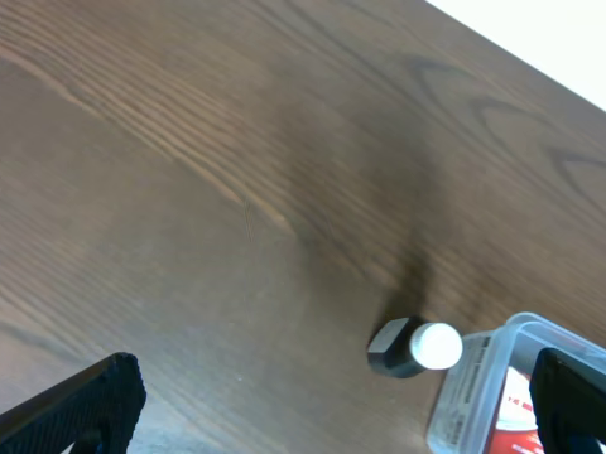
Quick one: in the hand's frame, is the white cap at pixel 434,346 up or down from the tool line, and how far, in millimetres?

down 118 millimetres

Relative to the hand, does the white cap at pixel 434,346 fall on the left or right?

right

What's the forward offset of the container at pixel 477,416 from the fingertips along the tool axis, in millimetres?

about 129 millimetres

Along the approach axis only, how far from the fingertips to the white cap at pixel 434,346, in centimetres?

about 13.8 centimetres

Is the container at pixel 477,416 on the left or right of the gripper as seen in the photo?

right

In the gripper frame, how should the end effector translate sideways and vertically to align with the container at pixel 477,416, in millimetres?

right 106 millimetres, then down 174 millimetres

